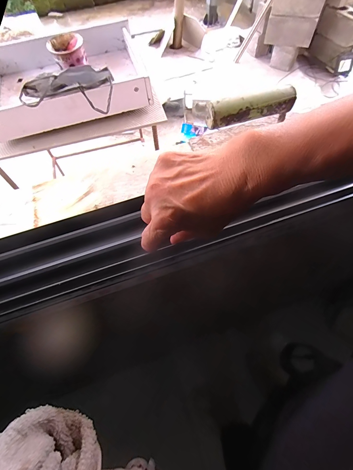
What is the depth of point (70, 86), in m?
0.749
